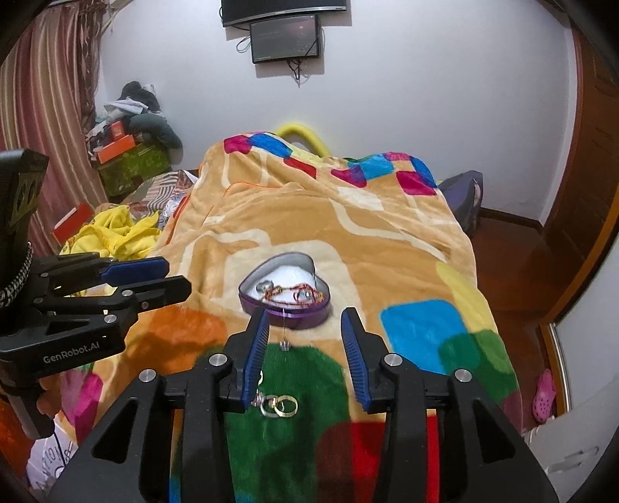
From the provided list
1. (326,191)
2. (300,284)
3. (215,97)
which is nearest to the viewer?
(300,284)

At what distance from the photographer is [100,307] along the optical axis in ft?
0.30

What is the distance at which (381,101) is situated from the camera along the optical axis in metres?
1.12

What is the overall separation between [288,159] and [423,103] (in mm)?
1025

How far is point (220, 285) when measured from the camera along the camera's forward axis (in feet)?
1.00

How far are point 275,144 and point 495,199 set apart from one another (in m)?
1.61

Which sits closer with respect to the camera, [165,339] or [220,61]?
[165,339]

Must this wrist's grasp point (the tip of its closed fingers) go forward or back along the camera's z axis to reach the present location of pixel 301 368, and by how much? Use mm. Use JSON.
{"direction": "forward", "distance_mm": 79}

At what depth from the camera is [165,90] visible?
123.3cm

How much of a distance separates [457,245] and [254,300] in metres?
0.46

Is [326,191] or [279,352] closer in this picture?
[279,352]

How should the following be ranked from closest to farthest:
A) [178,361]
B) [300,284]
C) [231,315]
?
[178,361] → [231,315] → [300,284]

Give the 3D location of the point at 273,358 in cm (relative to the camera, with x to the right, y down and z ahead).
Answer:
(-2.8, 10.1, 22.1)

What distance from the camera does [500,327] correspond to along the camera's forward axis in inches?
31.86

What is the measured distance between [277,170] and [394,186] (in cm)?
34.0

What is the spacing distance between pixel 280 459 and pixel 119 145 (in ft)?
5.72

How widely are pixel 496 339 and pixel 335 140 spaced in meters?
1.40

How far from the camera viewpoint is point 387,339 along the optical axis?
22.7cm

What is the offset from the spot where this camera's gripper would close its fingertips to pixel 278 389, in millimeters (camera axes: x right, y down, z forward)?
(-23, 85, 66)

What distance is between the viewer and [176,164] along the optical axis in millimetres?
1657

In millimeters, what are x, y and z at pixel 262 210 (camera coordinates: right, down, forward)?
(-67, -77, 402)

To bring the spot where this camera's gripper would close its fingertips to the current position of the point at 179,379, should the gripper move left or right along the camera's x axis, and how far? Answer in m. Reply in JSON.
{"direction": "left", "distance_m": 0.044}

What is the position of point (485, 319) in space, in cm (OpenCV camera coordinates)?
(24.2, 8.3, 23.8)

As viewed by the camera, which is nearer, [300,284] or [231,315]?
[231,315]

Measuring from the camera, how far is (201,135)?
1.47 metres

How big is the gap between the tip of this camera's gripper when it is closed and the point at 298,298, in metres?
0.14

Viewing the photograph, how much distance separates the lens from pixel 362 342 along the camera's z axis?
0.293 feet
